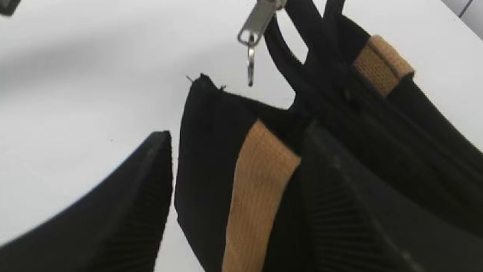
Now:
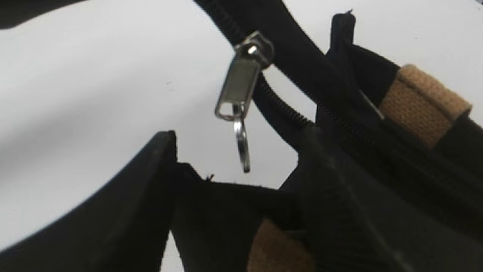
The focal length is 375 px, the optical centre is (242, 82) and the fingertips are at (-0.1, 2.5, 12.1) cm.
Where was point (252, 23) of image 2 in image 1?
out of view
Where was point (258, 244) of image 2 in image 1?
[251, 135]
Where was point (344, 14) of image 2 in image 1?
out of view
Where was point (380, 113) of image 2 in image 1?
[351, 68]
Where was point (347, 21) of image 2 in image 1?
out of view
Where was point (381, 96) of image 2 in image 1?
[354, 58]
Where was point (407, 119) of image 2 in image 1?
[369, 76]
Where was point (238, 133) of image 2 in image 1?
[250, 56]
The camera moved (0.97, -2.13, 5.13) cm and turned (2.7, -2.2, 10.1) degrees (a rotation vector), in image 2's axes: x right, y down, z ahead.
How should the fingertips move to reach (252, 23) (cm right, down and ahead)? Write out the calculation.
Match in image 1: out of view, so can't triangulate
Depth ≈ 10.9 cm
Right of the camera = (x − centre x) × depth / focal length = (252 − 242) × 10.9 / 375 = 0.3 cm
Down from the camera = (y − centre y) × depth / focal length = (23 − 82) × 10.9 / 375 = -1.7 cm
Offset = (right, down, depth) − fingertips = (0.3, -1.7, 10.9) − (-0.1, 2.5, 12.1) = (0.4, -4.2, -1.2) cm
If I closed now, would that point be between the fingertips? no
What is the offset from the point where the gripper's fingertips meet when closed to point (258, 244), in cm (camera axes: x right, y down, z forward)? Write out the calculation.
Match in image 1: (251, 135)
Lens distortion: small
Corrected for the turn = (251, 135) rotated by (-2.7, 2.2, -10.1) degrees = (276, 149)
Parallax in y = 149 − 244 = -95 px
Pixels from centre = 149 − 82 = 67 px
Depth = (focal length × move down − pixels from centre × move ahead) / parallax = (375 × (-2.13) − 67 × 5.13) / (-95) = (-798.75 − 343.71) / (-95) = -1142.46 / (-95) = 12.0 cm
Right of the camera = (x − centre x) × depth / focal length = (258 − 242) × 12.0 / 375 = 0.5 cm
Down from the camera = (y − centre y) × depth / focal length = (244 − 82) × 12.0 / 375 = 5.2 cm
Offset = (right, down, depth) − fingertips = (0.5, 5.2, 12.0) − (-0.1, 2.5, 12.1) = (0.6, 2.7, -0.1) cm
If I closed now, would that point be between the fingertips? no
